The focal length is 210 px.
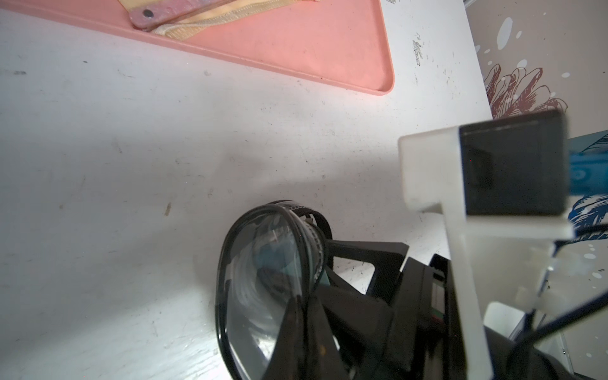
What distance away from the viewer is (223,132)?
6.81 inches

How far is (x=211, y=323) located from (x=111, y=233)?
0.276 feet

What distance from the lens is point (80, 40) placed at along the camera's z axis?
136 mm

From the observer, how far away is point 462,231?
7.2 cm

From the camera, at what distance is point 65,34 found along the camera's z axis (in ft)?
0.434

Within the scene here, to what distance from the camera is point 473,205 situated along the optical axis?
70 millimetres

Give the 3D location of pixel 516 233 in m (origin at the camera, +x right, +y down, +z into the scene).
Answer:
(0.066, 0.014, 0.065)

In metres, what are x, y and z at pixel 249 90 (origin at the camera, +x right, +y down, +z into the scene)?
(-0.048, -0.080, 0.192)

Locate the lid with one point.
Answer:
[260,279]

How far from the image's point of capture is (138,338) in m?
0.128

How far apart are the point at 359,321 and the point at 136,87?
0.623 feet

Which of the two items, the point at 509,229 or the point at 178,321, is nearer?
the point at 509,229

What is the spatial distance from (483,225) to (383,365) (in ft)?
0.188

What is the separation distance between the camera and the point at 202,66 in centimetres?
17.3

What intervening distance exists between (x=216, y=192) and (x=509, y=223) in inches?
6.38

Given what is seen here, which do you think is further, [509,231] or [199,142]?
[199,142]

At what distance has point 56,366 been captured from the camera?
4.33 inches

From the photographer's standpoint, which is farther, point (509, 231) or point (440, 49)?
point (440, 49)
